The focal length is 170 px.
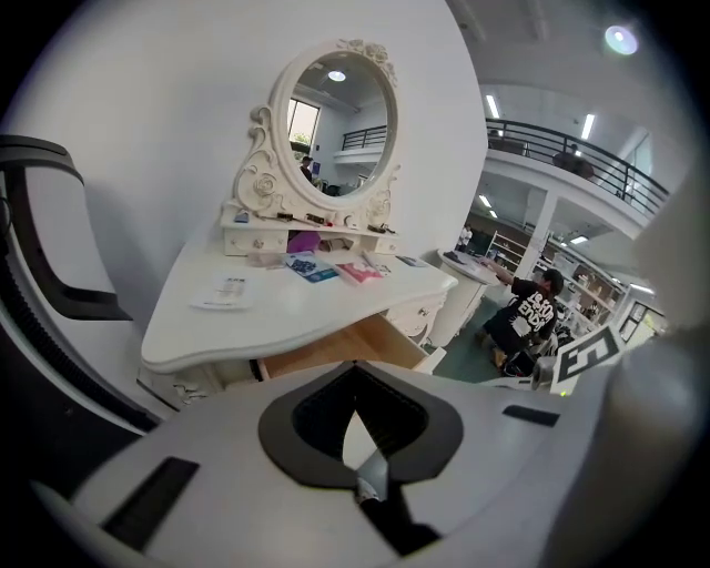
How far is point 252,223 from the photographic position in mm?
369

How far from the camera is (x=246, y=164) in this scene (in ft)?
1.20

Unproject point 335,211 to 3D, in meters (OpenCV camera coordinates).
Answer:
(-0.066, -0.272, 0.612)

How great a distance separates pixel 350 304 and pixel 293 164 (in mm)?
450

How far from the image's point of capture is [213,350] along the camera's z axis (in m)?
0.17

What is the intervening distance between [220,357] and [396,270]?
55.2 cm

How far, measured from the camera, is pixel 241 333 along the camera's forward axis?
20.4cm

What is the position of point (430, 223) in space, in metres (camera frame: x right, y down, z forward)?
(0.564, -0.423, 1.107)

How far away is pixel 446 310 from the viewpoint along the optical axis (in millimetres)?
1208

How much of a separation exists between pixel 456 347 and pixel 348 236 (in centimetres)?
160.5

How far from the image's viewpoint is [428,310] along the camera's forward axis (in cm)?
61.7

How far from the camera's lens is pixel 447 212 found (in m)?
1.21

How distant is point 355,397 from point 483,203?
5.64 meters

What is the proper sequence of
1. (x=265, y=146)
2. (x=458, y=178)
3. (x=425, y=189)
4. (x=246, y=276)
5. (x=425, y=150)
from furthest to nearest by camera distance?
(x=458, y=178), (x=425, y=189), (x=425, y=150), (x=265, y=146), (x=246, y=276)

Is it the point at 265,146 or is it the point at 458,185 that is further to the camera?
the point at 458,185

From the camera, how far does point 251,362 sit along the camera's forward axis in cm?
25.1

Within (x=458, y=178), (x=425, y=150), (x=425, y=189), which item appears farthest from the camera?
(x=458, y=178)

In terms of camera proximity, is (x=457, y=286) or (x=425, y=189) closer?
(x=425, y=189)

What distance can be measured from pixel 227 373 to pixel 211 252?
317mm

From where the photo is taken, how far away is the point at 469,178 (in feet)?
3.95

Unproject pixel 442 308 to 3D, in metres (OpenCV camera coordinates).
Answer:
(0.712, 0.215, 1.234)

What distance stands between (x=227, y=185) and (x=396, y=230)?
2.595ft

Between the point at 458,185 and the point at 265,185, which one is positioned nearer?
the point at 265,185
